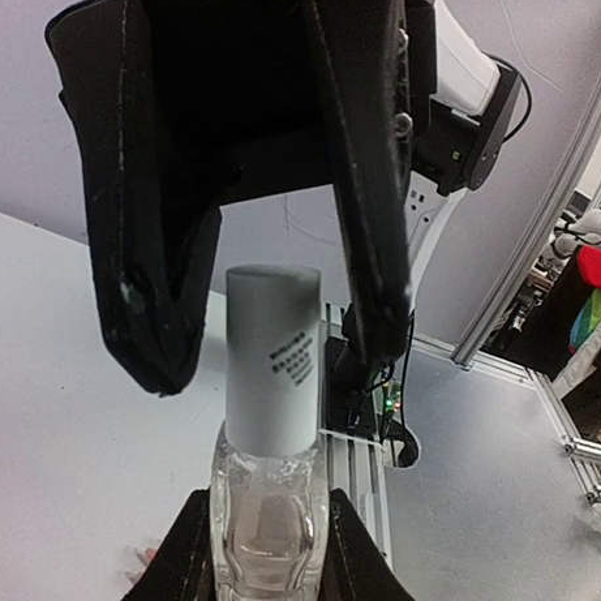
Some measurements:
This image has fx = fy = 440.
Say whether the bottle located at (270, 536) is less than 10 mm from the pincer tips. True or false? False
